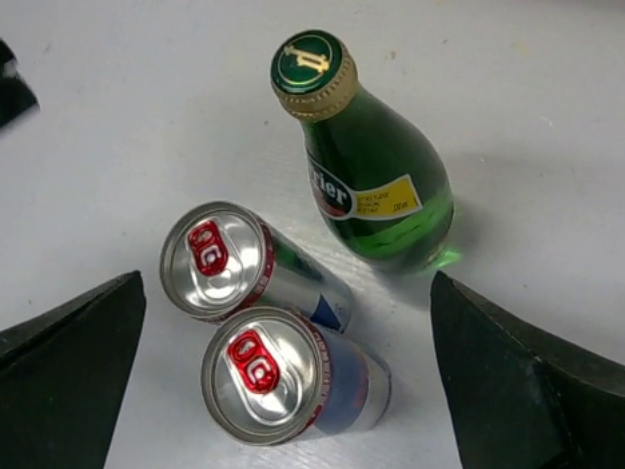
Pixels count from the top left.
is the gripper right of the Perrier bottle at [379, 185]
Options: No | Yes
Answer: No
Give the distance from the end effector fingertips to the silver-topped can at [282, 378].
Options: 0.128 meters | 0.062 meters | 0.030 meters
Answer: 0.062 meters
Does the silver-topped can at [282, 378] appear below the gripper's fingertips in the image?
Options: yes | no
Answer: yes
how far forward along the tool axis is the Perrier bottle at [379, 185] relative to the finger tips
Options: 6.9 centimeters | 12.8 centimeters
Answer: 6.9 centimeters
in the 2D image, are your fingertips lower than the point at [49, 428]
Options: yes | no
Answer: no
